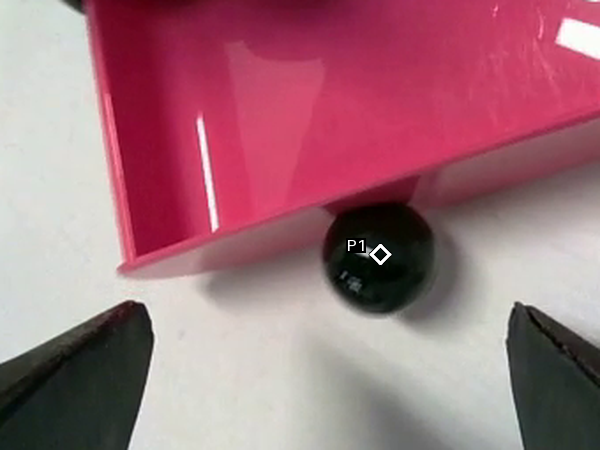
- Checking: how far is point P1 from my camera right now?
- Approx. 0.171 m
